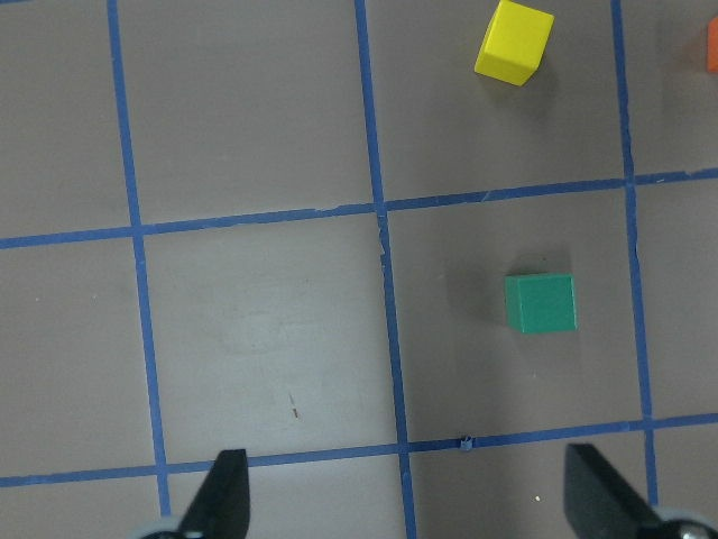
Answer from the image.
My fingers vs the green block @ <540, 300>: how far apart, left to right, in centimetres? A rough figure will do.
Roughly 14 centimetres right.
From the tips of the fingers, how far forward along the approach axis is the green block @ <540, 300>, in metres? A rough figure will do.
0.30 metres in the pointing direction.
